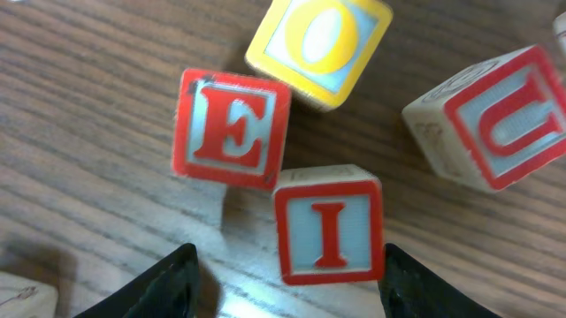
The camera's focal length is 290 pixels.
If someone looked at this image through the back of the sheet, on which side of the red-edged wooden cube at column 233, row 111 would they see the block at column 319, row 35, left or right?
Left.
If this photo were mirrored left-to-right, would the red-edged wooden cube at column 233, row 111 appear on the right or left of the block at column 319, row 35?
Right.
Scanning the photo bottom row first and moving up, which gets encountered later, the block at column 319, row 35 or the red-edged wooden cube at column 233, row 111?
The block.
